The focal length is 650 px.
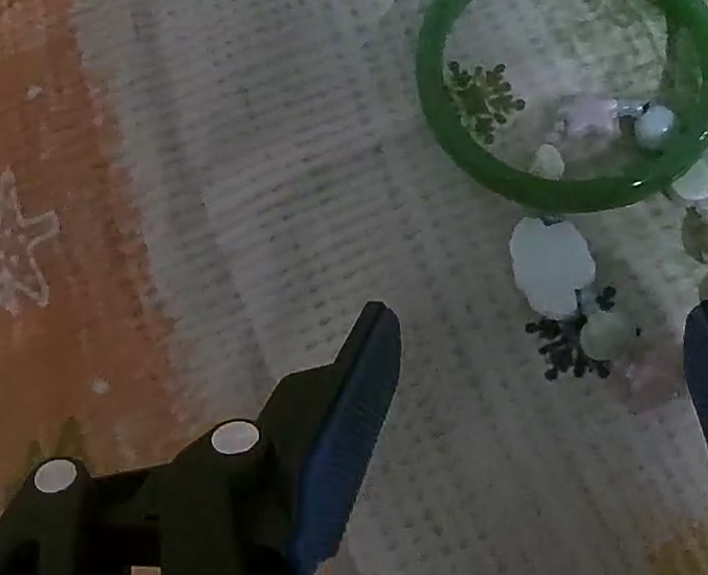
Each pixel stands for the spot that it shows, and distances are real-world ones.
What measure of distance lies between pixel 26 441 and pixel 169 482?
3.69 inches

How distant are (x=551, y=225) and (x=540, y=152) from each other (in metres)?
0.017

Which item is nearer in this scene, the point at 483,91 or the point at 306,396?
the point at 306,396

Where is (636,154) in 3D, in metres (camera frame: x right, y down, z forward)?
(0.063, -0.029, 0.133)

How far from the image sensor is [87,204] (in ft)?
0.507

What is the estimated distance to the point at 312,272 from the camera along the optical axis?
0.143 m

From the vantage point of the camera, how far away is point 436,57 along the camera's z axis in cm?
14.3

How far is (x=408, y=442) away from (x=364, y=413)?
33 millimetres

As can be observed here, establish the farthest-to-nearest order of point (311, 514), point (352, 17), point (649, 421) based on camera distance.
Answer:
point (352, 17) > point (649, 421) > point (311, 514)

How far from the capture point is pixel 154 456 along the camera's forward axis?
0.473 feet

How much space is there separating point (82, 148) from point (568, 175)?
0.122 metres

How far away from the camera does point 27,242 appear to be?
15.7 cm

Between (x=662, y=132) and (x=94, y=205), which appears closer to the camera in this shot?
(x=662, y=132)

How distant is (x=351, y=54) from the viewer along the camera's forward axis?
147 mm

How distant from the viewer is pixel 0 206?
0.523 feet

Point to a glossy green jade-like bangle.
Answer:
(571, 73)

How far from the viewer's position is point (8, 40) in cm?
16.5

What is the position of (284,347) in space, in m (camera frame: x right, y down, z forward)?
(-0.016, 0.013, 0.142)
